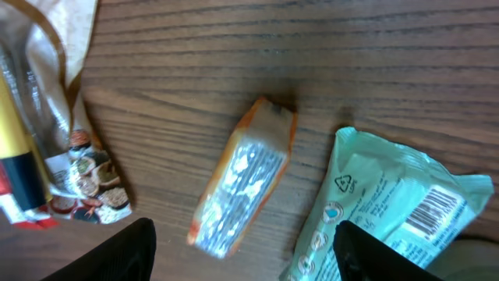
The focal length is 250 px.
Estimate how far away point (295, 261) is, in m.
0.154
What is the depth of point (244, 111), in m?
0.152
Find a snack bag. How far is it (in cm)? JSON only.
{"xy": [250, 168], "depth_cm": 10.5}
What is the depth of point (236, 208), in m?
0.115
